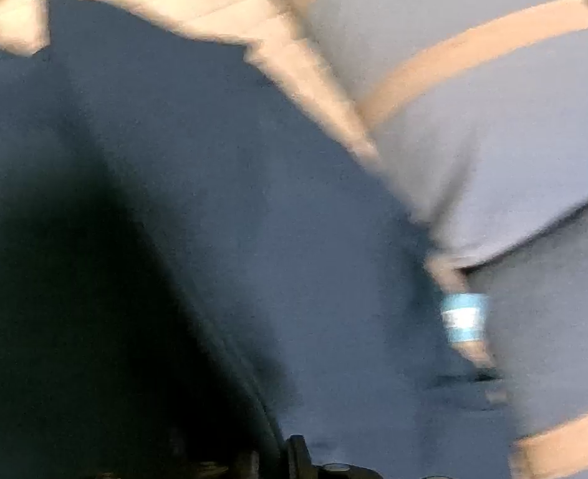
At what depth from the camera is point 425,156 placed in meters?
0.448

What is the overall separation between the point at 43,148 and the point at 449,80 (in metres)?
0.388

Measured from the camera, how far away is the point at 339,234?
11.65 inches

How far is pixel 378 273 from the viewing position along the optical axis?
0.999 feet

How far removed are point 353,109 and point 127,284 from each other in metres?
0.409

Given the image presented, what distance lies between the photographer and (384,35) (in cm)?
47.5

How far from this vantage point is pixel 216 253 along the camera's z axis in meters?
0.217

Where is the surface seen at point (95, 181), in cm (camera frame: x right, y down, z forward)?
(-8.2, -2.7, 18.3)

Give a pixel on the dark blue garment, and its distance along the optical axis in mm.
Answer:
(28,212), 158 mm

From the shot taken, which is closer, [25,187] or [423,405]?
[25,187]

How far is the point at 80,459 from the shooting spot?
12.4 centimetres

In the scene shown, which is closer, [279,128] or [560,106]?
[279,128]

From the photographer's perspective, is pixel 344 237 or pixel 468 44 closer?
pixel 344 237

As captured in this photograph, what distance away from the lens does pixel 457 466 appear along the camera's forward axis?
0.238m

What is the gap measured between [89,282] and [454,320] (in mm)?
268

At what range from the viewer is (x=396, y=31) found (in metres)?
0.467

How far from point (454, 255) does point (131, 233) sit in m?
0.337

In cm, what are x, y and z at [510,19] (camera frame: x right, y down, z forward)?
(22.6, -24.3, 41.7)
